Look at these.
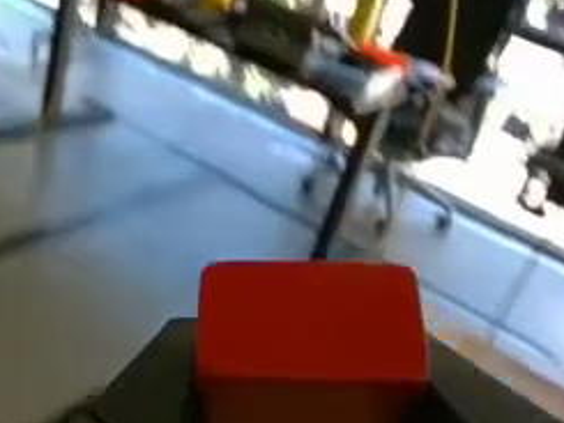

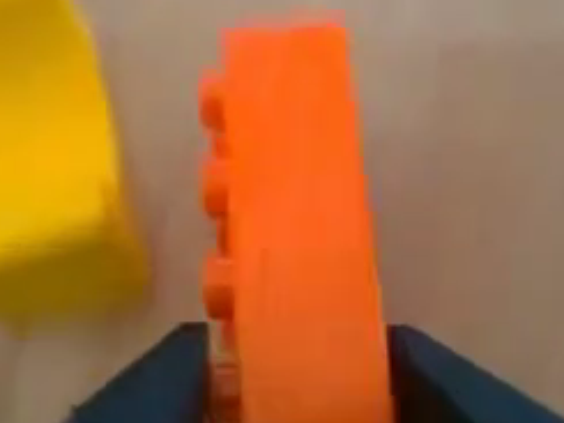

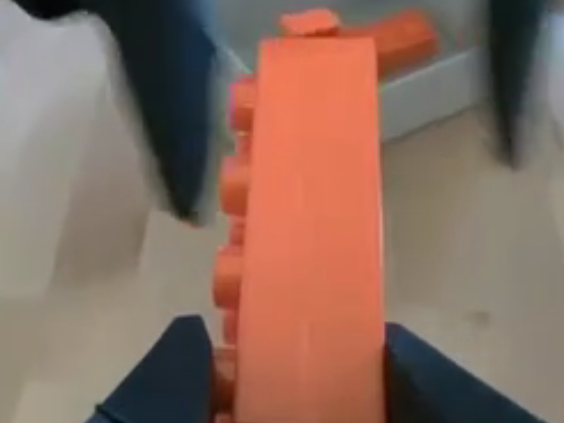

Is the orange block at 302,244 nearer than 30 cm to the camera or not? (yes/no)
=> Yes.
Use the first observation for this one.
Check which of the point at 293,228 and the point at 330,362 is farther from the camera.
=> point at 293,228
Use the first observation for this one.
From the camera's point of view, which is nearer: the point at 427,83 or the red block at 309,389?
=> red block at 309,389
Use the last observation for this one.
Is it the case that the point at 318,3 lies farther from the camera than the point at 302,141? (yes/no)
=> Yes.
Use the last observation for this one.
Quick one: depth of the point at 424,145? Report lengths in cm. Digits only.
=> 49.3
